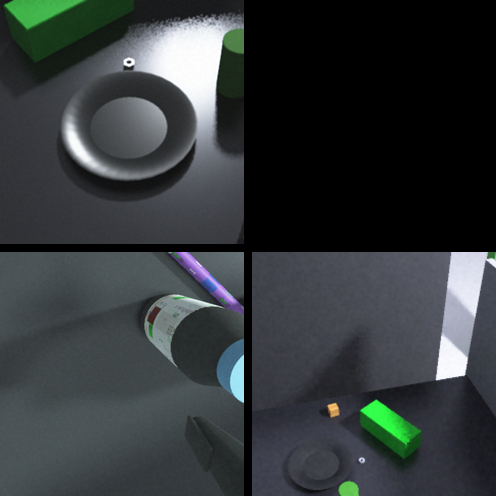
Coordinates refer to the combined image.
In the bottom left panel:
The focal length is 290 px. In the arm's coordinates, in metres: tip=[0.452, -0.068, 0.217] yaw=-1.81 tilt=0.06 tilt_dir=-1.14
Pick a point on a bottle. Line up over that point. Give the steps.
Bottle: at (217, 348)
Where the gripper would land: (67, 340)
Offset right in the image ≈ 0.079 m
Offset up in the image ≈ 0.026 m, after correcting for the viewing angle (in raw pixels, the point is below the landing spot)
Image right, in the arm's axes = (cos(yaw), sin(yaw)) = (cos(-1.81), sin(-1.81)) = (-0.237, -0.972)
Image up, in the arm's axes = (-sin(yaw), cos(yaw)) = (0.972, -0.237)
Move = offset right × image right + offset up × image up = 0.079 × (-0.237, -0.972) + 0.026 × (0.972, -0.237) = (0.007, -0.083) m
Target = tip + move = (0.452, -0.068) + (0.007, -0.083) = (0.459, -0.151) m
Distance to move = √(0.007² + (-0.083)²) = 0.083 m
Lined up to begin with (within 0.02 m)? 0.083 ≥ 0.02, so no
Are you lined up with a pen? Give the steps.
Pen: at (212, 285)
Where the gripper would land: (67, 340)
Offset right in the image ≈ 0.126 m
Offset up in the image ≈ 0.049 m
Image right, in the arm's axes = (cos(yaw), sin(yaw)) = (cos(-1.81), sin(-1.81)) = (-0.237, -0.972)
Image up, in the arm's axes = (-sin(yaw), cos(yaw)) = (0.972, -0.237)
Move = offset right × image right + offset up × image up = 0.126 × (-0.237, -0.972) + 0.049 × (0.972, -0.237) = (0.018, -0.134) m
Target = tip + move = (0.452, -0.068) + (0.018, -0.134) = (0.470, -0.202) m
Distance to move = √(0.018² + (-0.134)²) = 0.135 m
Lined up (within 0.02 m)? 0.135 ≥ 0.02, so no
